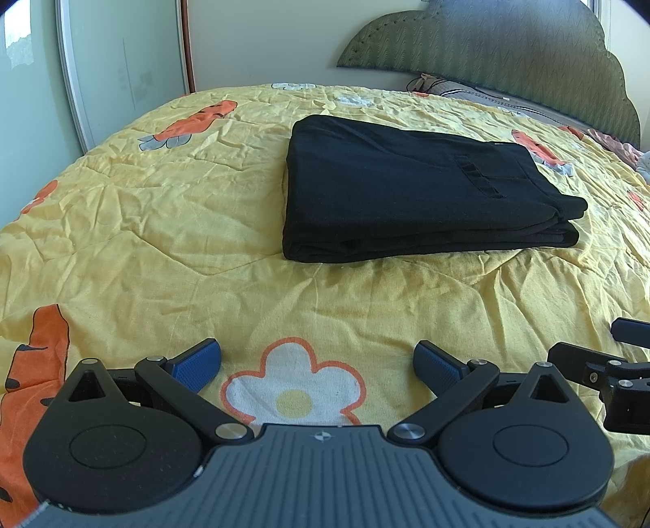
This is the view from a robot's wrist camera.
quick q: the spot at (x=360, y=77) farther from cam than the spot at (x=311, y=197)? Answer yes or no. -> yes
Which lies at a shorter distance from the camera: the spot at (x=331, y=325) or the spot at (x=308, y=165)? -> the spot at (x=331, y=325)
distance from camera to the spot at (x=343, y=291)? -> 17.5 centimeters
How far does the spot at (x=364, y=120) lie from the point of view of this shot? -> 41.7 centimeters
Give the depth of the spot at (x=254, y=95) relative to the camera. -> 54.3 centimeters
